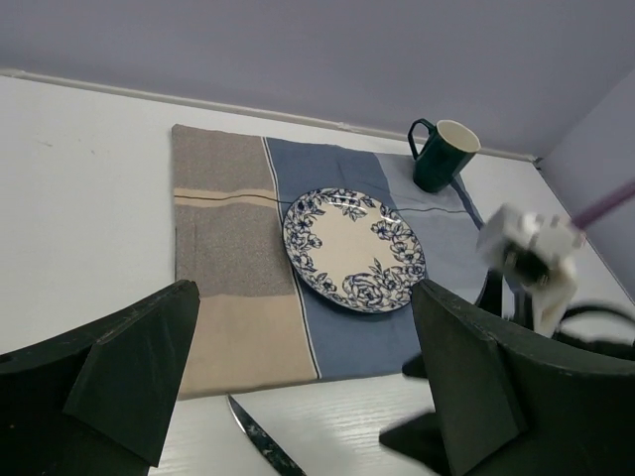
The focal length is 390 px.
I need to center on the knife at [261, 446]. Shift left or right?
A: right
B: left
B
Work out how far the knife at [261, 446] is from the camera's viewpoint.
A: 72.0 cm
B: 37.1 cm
B
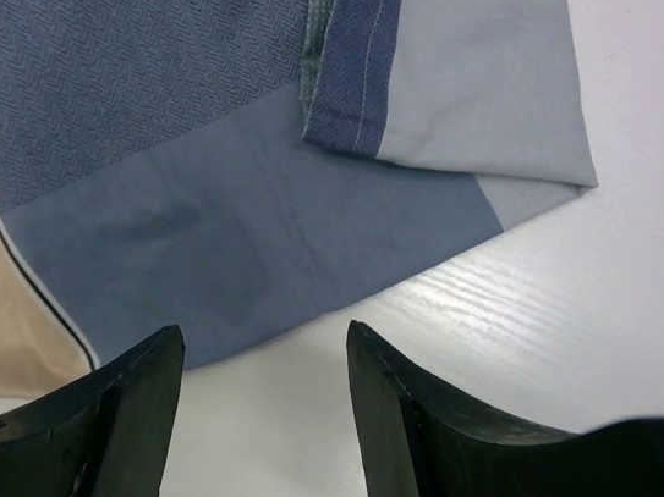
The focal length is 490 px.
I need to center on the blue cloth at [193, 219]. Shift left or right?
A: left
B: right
A
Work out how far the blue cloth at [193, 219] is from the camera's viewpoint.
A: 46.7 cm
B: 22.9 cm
B
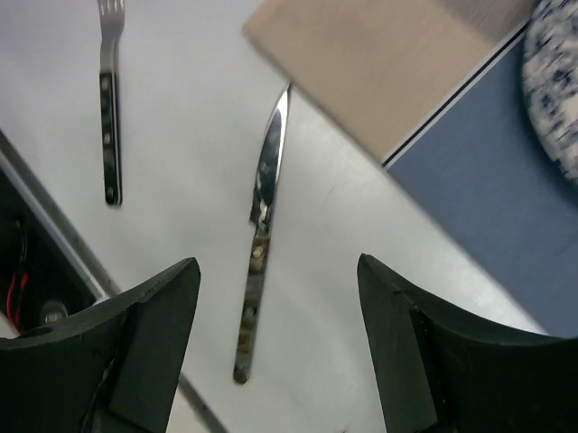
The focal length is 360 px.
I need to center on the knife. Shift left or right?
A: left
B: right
A
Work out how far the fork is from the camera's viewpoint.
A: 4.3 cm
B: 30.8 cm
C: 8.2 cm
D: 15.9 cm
B
